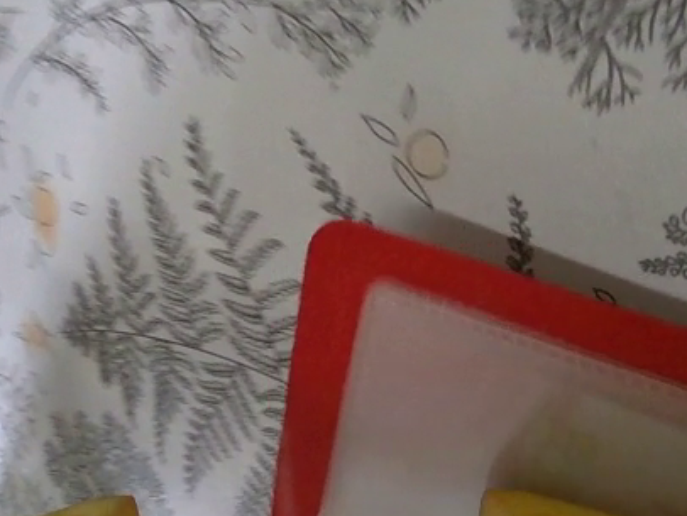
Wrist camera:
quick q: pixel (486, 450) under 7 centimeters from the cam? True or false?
False.
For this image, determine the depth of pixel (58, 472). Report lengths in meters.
In camera coordinates, pixel (58, 472) has a depth of 0.210 meters.
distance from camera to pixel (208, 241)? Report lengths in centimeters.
The distance from the camera to pixel (208, 241) is 14.1 centimeters.
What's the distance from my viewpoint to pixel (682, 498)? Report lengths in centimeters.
The estimated depth of pixel (682, 498) from the camera is 8.4 centimeters.
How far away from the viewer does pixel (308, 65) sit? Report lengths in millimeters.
The distance between the lens and pixel (308, 65) is 116 millimeters.
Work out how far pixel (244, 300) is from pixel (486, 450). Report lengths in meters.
The segment joining pixel (244, 300) and pixel (486, 450) has a length of 0.062 meters.
